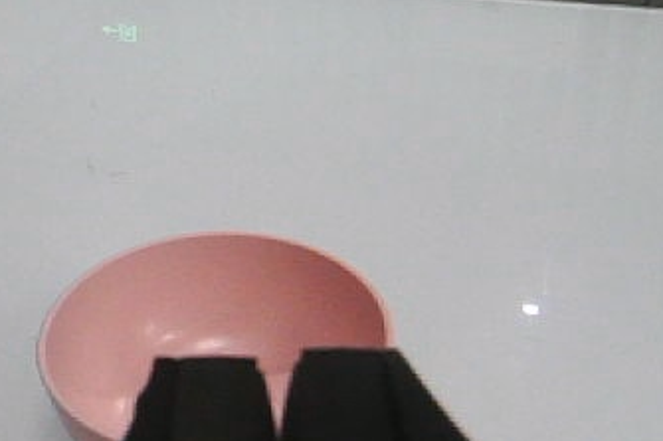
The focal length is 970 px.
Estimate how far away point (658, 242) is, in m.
0.530
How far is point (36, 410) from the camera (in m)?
0.419
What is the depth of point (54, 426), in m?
0.411
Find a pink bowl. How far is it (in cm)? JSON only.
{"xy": [206, 293], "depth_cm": 42.2}
